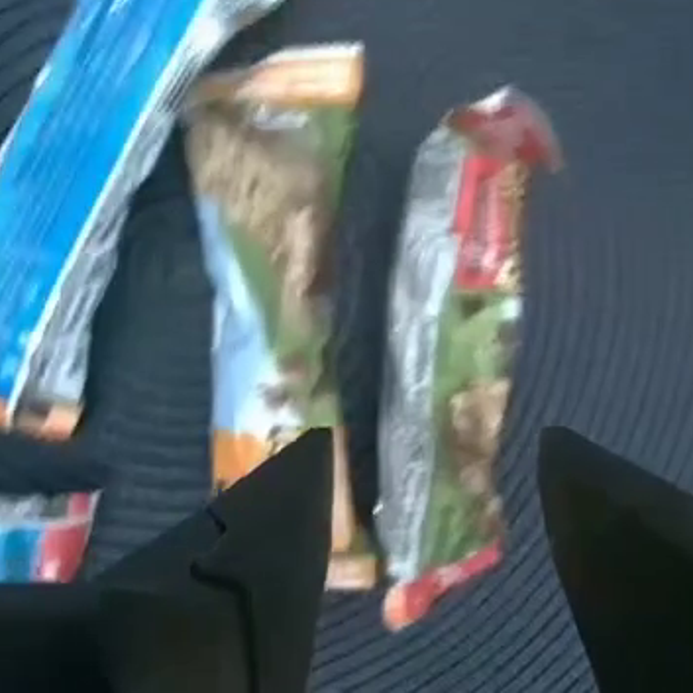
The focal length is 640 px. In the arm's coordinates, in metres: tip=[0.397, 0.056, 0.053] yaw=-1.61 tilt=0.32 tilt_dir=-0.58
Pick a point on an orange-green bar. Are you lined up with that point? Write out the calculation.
Orange-green bar: at (271, 281)
Where the gripper would land: (392, 407)
Offset right in the picture ≈ -0.027 m
Offset up in the picture ≈ 0.029 m
Picture right, in the arm's axes = (cos(yaw), sin(yaw)) = (cos(-1.61), sin(-1.61)) = (-0.039, -0.999)
Picture up, in the arm's axes = (-sin(yaw), cos(yaw)) = (0.999, -0.039)
Move = offset right * picture right + offset up * picture up = -0.027 * (-0.039, -0.999) + 0.029 * (0.999, -0.039) = (0.030, 0.026) m
Goal = tip + move = (0.397, 0.056) + (0.030, 0.026) = (0.427, 0.082) m
Distance to move = sqrt(0.030^2 + 0.026^2) = 0.040 m
Lined up (within 0.02 m)? 0.040 >= 0.02, so no
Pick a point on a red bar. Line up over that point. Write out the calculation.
Red bar: at (456, 340)
Where the gripper would land: (392, 407)
Offset right in the picture ≈ 0.015 m
Offset up in the picture ≈ 0.016 m
Picture right, in the arm's axes = (cos(yaw), sin(yaw)) = (cos(-1.61), sin(-1.61)) = (-0.039, -0.999)
Picture up, in the arm's axes = (-sin(yaw), cos(yaw)) = (0.999, -0.039)
Move = offset right * picture right + offset up * picture up = 0.015 * (-0.039, -0.999) + 0.016 * (0.999, -0.039) = (0.015, -0.016) m
Goal = tip + move = (0.397, 0.056) + (0.015, -0.016) = (0.412, 0.040) m
Distance to move = sqrt(0.015^2 + (-0.016)^2) = 0.022 m
Lined up already (within 0.02 m)? 0.022 >= 0.02, so no
